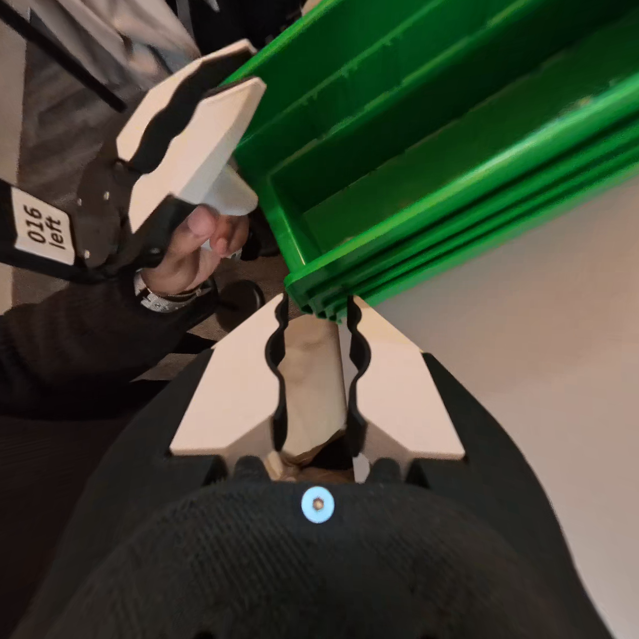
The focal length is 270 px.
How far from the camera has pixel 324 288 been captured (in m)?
0.14

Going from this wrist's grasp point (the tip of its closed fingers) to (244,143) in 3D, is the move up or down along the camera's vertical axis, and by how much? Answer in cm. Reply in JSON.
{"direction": "up", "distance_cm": 9.9}

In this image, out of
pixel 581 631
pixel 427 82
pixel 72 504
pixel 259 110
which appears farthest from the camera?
pixel 72 504

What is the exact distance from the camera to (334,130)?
0.19 m

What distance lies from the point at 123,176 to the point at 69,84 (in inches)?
106.55

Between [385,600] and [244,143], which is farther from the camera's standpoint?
[244,143]

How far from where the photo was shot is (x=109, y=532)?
4.9cm

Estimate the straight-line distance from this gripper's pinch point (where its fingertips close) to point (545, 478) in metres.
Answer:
0.24

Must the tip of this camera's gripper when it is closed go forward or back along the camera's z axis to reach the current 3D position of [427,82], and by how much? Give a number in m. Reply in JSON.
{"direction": "forward", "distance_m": 0.029}

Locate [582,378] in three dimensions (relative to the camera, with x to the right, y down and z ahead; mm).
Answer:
(214, 48, 218)

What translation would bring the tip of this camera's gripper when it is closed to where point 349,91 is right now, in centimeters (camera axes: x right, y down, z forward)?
(1.9, -12.9, 1.5)

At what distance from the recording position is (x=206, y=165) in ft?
0.43

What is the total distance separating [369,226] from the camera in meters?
0.23

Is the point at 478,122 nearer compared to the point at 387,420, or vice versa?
the point at 387,420

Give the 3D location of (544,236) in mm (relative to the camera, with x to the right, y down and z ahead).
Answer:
(198, -73, 236)

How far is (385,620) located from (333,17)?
0.707ft

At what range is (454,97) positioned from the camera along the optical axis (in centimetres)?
20.0

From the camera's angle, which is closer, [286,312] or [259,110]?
[286,312]

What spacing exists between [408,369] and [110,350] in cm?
32.4

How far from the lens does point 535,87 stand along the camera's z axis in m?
0.20

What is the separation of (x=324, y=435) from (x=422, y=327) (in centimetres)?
26.0

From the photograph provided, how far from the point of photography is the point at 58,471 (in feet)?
0.84

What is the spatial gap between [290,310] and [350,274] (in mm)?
999

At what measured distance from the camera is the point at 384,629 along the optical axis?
3.7cm

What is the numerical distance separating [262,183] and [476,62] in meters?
0.17

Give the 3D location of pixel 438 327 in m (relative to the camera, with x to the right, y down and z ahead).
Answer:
(0.114, 0.007, 0.256)

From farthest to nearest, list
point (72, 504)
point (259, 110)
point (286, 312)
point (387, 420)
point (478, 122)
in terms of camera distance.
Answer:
point (72, 504) > point (478, 122) > point (259, 110) > point (286, 312) > point (387, 420)
